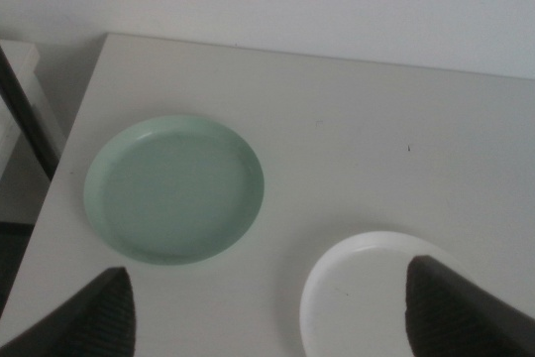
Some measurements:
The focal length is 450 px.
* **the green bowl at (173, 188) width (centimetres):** 18.5
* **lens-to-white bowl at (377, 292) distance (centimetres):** 44.0
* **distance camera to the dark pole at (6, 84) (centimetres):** 39.9
